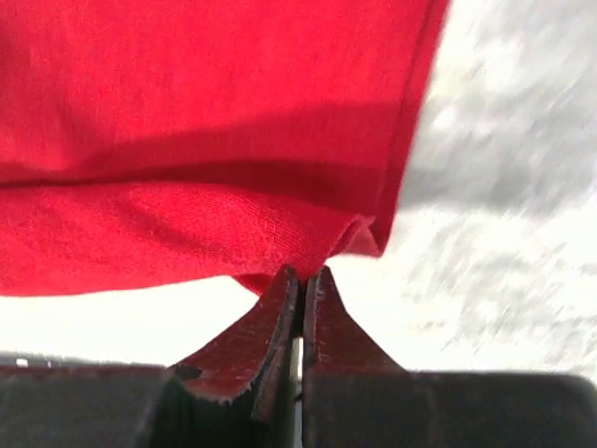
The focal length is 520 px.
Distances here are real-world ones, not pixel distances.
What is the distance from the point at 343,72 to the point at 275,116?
1.10 inches

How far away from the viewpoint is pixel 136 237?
7.87 inches

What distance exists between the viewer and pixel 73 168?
0.659ft

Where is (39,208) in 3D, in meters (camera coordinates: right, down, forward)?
(-0.100, -0.006, 0.205)

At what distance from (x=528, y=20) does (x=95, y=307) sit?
0.21 m

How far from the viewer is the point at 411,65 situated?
0.547ft

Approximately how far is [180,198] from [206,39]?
0.183ft

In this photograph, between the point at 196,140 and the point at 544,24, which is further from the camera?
the point at 196,140

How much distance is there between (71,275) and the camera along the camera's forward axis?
0.717 ft

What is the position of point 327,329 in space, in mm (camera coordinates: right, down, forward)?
(5, 19, 96)

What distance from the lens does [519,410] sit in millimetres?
32

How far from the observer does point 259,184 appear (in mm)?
193

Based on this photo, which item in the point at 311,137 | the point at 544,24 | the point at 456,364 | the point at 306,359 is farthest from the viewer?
the point at 456,364

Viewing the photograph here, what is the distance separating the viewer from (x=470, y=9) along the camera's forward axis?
0.515ft

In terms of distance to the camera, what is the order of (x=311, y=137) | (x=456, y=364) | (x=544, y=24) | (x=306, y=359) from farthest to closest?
1. (x=456, y=364)
2. (x=311, y=137)
3. (x=544, y=24)
4. (x=306, y=359)

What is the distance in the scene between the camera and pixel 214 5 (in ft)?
0.53

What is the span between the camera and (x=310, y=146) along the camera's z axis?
0.606 ft

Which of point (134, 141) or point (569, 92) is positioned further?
point (134, 141)

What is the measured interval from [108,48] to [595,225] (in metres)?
0.19

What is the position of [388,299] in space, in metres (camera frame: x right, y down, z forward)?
(0.038, 0.032, 0.219)

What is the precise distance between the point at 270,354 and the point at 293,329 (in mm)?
18

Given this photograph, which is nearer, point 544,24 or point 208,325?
point 544,24

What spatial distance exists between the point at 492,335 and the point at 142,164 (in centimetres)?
16.1
